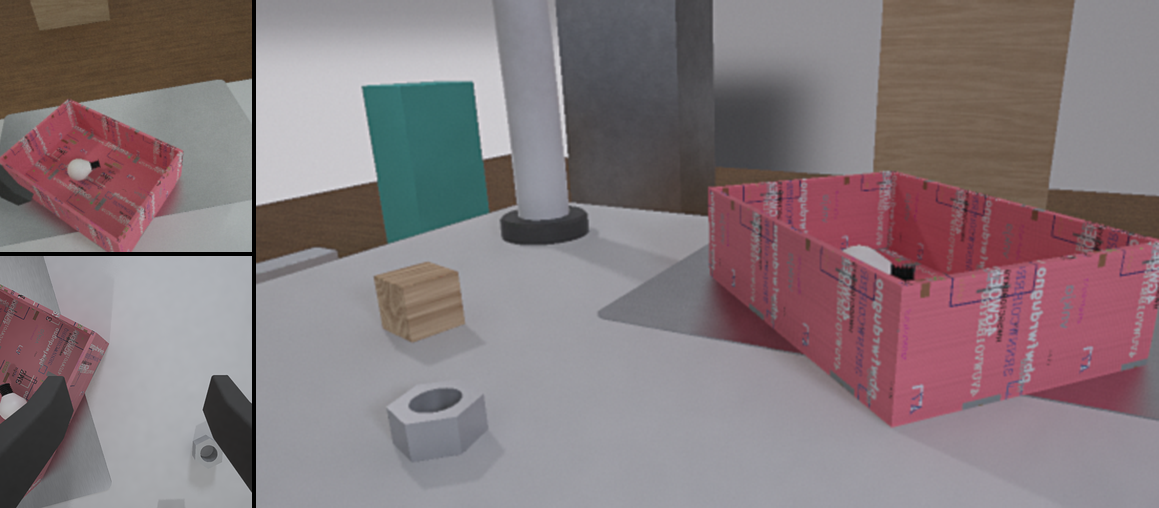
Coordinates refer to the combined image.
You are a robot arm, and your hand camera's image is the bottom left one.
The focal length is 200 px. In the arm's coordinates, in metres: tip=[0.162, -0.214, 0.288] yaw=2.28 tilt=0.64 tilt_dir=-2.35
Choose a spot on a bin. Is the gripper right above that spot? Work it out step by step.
Bin: pixel (22, 352)
Going straight down, the gripper lands at: (146, 384)
Error right in the picture ~ -0.201 m
Error up in the picture ~ 0.051 m
Picture right, in the arm's axes = (cos(yaw), sin(yaw)) = (cos(2.28), sin(2.28)) = (-0.651, 0.759)
Picture up, in the arm's axes = (-sin(yaw), cos(yaw)) = (-0.759, -0.651)
Move = error right * picture right + error up * picture up = -0.201 * (-0.651, 0.759) + 0.051 * (-0.759, -0.651) = (0.092, -0.186) m
New position = tip + move = (0.162, -0.214) + (0.092, -0.186) = (0.254, -0.400) m
Distance to move = sqrt(0.092**2 + (-0.186)**2) = 0.208 m
Lined up (within 0.02 m)? 0.208 >= 0.02, so no
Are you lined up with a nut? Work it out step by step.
Nut: pixel (210, 458)
Going straight down, the gripper lands at: (146, 384)
Error right in the picture ~ 0.095 m
Error up in the picture ~ -0.112 m
Picture right, in the arm's axes = (cos(yaw), sin(yaw)) = (cos(2.28), sin(2.28)) = (-0.651, 0.759)
Picture up, in the arm's axes = (-sin(yaw), cos(yaw)) = (-0.759, -0.651)
Move = error right * picture right + error up * picture up = 0.095 * (-0.651, 0.759) + (-0.112) * (-0.759, -0.651) = (0.023, 0.145) m
New position = tip + move = (0.162, -0.214) + (0.023, 0.145) = (0.185, -0.069) m
Distance to move = sqrt(0.023**2 + 0.145**2) = 0.147 m
Lined up (within 0.02 m)? 0.147 >= 0.02, so no
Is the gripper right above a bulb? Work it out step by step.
Bulb: pixel (9, 401)
Going straight down, the gripper lands at: (146, 384)
Error right in the picture ~ -0.199 m
Error up in the picture ~ -0.023 m
Picture right, in the arm's axes = (cos(yaw), sin(yaw)) = (cos(2.28), sin(2.28)) = (-0.651, 0.759)
Picture up, in the arm's axes = (-sin(yaw), cos(yaw)) = (-0.759, -0.651)
Move = error right * picture right + error up * picture up = -0.199 * (-0.651, 0.759) + (-0.023) * (-0.759, -0.651) = (0.147, -0.136) m
New position = tip + move = (0.162, -0.214) + (0.147, -0.136) = (0.309, -0.350) m
Distance to move = sqrt(0.147**2 + (-0.136)**2) = 0.200 m
Lined up (within 0.02 m)? 0.200 >= 0.02, so no
